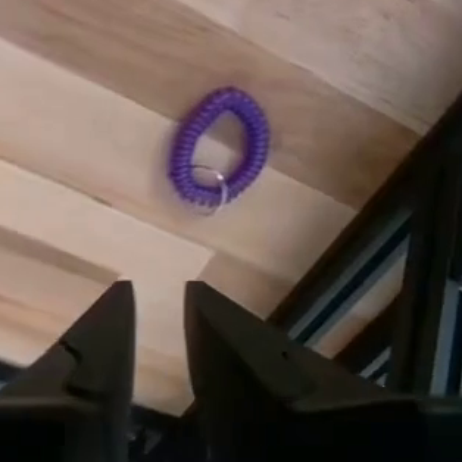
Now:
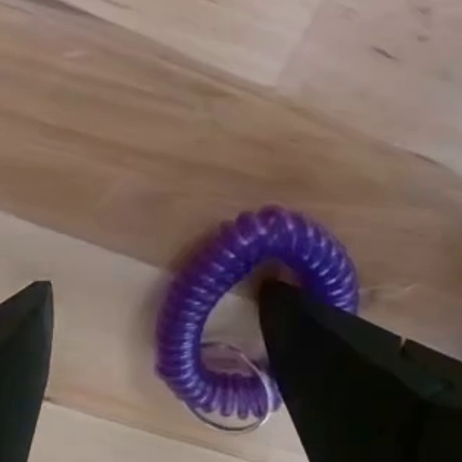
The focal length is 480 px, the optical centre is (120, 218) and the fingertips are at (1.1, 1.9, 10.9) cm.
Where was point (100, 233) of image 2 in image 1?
[146, 99]
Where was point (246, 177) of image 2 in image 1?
[219, 73]
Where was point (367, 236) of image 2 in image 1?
[276, 109]
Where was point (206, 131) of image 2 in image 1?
[201, 49]
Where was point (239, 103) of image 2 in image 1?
[217, 35]
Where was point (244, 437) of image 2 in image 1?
[210, 221]
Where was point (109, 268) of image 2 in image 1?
[148, 119]
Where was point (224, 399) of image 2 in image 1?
[202, 196]
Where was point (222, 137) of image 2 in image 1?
[209, 52]
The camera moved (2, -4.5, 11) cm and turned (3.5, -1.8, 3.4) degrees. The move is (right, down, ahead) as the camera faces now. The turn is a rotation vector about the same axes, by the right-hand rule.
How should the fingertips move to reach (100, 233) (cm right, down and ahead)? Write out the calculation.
Same point in image 1: (146, 99)
Lens distortion: small
Without the rotation = (146, 99) rotated by (-3.5, 1.8, -3.4) degrees = (155, 128)
Parallax in y = 128 - 233 = -105 px
Pixels from centre = 128 - 218 = -90 px
Depth = (focal length · move down - pixels from centre · move ahead) / parallax = (480 · (-4.5) - (-90) · 11) / (-105) = (-2160 - (-990)) / (-105) = -1170 / (-105) = 11.1 cm
Right of the camera = (x - centre x) · depth / focal length = (100 - 120) · 11.1 / 480 = -0.5 cm
Down from the camera = (y - centre y) · depth / focal length = (233 - 218) · 11.1 / 480 = 0.3 cm
Offset = (right, down, depth) - fingertips = (-0.5, 0.3, 11.1) - (1.1, 1.9, 10.9) = (-1.6, -1.6, 0.2) cm
Between the fingers? maybe
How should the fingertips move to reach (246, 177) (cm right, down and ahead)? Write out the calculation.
Same point in image 1: (219, 73)
Lens distortion: small
Without the rotation = (219, 73) rotated by (-3.5, 1.8, -3.4) degrees = (225, 98)
Parallax in y = 98 - 177 = -79 px
Pixels from centre = 98 - 218 = -120 px
Depth = (focal length · move down - pixels from centre · move ahead) / parallax = (480 · (-4.5) - (-120) · 11) / (-79) = (-2160 - (-1320)) / (-79) = -840 / (-79) = 10.6 cm
Right of the camera = (x - centre x) · depth / focal length = (246 - 120) · 10.6 / 480 = 2.8 cm
Down from the camera = (y - centre y) · depth / focal length = (177 - 218) · 10.6 / 480 = -0.9 cm
Offset = (right, down, depth) - fingertips = (2.8, -0.9, 10.6) - (1.1, 1.9, 10.9) = (1.7, -2.8, -0.3) cm
Between the fingers? no
